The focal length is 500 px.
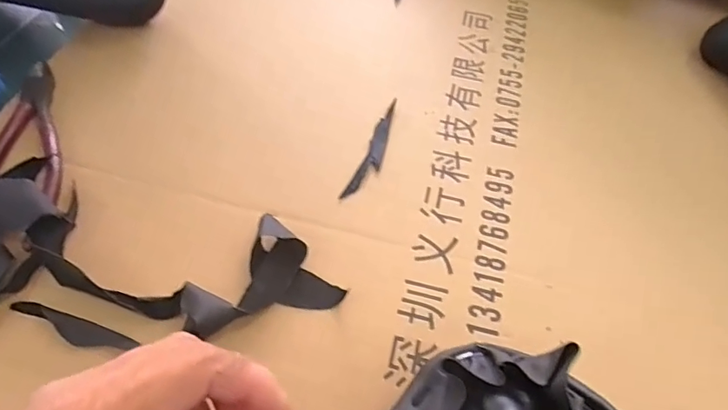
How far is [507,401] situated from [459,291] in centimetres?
9.8

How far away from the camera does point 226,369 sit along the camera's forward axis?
166 mm

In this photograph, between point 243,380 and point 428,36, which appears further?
point 428,36

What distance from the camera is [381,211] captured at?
1.115 ft

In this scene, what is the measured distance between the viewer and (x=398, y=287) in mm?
307

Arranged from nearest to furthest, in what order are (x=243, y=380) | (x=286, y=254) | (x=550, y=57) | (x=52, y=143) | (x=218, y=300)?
1. (x=243, y=380)
2. (x=218, y=300)
3. (x=286, y=254)
4. (x=52, y=143)
5. (x=550, y=57)

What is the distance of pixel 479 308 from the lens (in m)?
0.30

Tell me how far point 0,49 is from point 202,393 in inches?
16.82

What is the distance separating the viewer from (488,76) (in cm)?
43.0

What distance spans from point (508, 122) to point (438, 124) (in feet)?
0.19

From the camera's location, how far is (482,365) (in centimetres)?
23.3

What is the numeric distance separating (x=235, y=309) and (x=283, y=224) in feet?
0.21

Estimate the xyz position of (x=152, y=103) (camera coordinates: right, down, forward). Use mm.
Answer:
(-168, -81, 396)

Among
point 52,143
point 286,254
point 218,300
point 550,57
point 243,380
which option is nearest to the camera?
point 243,380

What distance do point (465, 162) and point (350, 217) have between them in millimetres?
99

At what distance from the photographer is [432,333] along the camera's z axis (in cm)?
29.2

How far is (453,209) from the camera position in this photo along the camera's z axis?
34.3 centimetres

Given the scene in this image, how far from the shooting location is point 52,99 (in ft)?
1.24

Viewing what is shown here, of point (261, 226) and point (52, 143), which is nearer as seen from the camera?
point (261, 226)

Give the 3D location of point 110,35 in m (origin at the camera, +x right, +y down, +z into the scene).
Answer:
(-0.222, -0.149, 0.436)

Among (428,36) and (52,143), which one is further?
(428,36)

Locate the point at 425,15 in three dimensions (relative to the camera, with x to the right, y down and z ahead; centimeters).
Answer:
(5.9, -18.3, 48.1)

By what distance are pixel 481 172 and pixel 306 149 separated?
0.13 m
